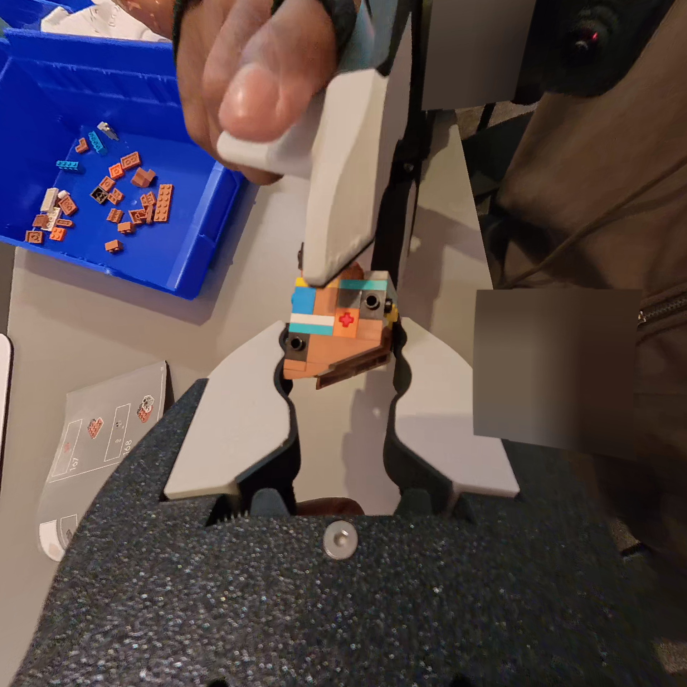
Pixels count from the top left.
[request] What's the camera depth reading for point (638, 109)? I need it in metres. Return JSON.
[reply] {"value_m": 0.183}
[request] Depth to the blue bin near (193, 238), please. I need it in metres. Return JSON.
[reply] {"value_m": 0.275}
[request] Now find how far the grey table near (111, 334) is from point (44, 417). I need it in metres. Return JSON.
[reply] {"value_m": 0.118}
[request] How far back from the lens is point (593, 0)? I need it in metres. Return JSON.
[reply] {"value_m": 0.104}
